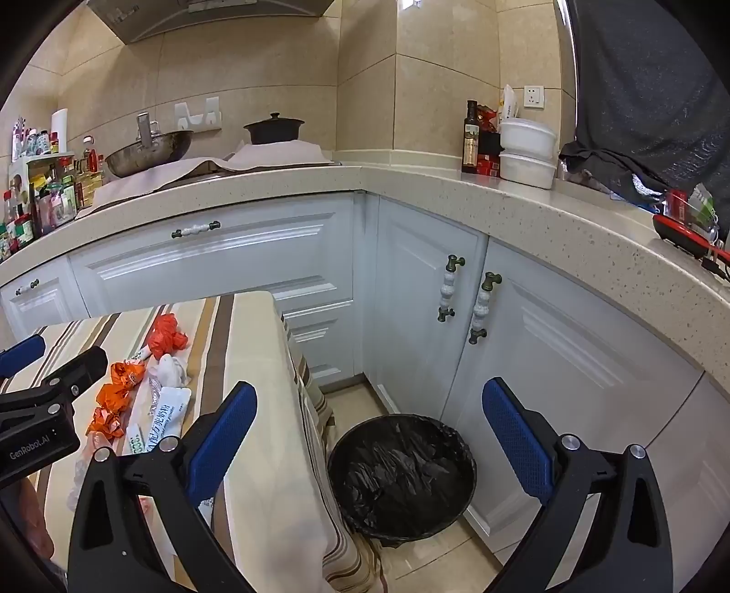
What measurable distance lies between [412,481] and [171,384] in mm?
465

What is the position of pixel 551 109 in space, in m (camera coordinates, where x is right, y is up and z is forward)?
(0.579, 0.623, 0.574)

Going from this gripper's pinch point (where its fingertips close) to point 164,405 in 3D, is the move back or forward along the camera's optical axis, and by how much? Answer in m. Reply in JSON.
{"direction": "forward", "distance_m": 0.107}

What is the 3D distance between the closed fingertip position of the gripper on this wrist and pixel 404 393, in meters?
0.623

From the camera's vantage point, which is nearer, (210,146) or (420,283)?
(420,283)

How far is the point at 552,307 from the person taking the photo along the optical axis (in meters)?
0.285

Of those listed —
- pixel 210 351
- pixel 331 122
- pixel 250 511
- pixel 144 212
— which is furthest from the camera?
pixel 331 122

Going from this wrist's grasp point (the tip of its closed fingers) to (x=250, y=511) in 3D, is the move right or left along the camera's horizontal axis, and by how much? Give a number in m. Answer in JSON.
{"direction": "left", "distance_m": 0.103}

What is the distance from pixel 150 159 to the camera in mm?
519

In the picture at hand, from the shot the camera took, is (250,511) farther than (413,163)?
No

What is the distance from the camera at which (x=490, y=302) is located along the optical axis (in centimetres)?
38.6

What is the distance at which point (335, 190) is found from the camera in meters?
0.619

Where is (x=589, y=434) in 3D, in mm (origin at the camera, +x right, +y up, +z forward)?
(275, -160, 240)

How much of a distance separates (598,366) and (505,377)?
162 mm

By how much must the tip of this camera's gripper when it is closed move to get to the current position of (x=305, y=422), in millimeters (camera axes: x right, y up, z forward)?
(-79, -106, 190)

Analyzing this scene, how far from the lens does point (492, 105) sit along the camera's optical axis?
735 millimetres

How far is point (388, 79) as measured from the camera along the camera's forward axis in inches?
24.12

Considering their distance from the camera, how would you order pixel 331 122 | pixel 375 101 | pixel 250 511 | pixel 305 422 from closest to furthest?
pixel 250 511 → pixel 305 422 → pixel 375 101 → pixel 331 122

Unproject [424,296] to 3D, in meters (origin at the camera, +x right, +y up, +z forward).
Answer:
(0.109, 0.020, 0.539)

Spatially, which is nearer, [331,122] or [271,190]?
[271,190]

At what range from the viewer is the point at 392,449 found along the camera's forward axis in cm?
51.8

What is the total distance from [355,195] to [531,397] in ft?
1.920

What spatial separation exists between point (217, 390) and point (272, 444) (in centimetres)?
10.9

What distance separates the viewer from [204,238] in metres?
0.546

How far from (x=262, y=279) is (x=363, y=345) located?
16.06 inches

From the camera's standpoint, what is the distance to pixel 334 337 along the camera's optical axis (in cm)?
85.4
